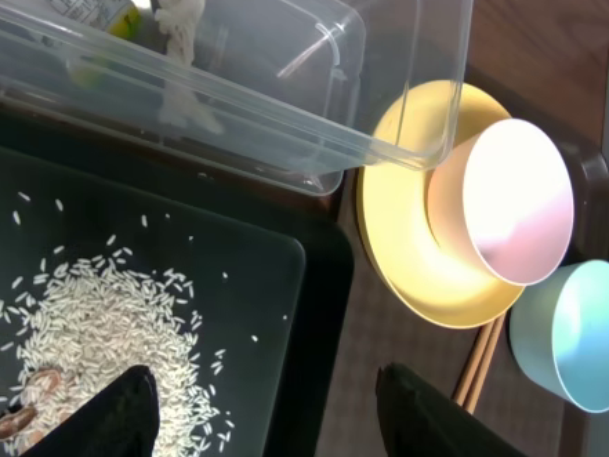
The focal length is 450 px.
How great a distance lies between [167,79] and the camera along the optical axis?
16.2 centimetres

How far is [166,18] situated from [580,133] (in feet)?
1.314

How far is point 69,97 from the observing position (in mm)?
222

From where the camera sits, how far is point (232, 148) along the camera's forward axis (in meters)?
0.262

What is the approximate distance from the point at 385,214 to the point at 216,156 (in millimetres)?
126

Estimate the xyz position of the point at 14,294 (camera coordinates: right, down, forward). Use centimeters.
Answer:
(-14.6, 3.3, 21.3)

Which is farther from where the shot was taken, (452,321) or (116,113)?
(452,321)

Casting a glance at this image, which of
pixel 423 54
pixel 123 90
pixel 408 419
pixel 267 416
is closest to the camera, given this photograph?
pixel 408 419

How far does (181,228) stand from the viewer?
25.8 cm

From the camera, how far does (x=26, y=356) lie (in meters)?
0.214

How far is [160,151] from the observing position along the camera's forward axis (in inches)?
9.64

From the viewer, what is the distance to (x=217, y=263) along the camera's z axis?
26.8 centimetres

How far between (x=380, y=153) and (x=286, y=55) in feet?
0.423

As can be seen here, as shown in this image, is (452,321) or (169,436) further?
(452,321)

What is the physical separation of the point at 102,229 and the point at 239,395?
128 mm

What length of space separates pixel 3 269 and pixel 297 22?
0.771ft

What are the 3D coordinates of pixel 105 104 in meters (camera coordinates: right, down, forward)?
(-0.105, -0.066, 0.227)

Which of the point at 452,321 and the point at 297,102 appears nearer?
the point at 297,102

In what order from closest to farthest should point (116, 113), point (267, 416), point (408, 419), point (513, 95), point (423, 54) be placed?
point (408, 419)
point (116, 113)
point (423, 54)
point (267, 416)
point (513, 95)

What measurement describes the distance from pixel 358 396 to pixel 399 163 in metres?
0.177

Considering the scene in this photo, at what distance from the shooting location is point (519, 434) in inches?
15.61

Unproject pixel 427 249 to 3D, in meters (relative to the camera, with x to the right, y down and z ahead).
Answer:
(0.088, 0.015, 0.336)

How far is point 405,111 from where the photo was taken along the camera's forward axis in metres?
0.252
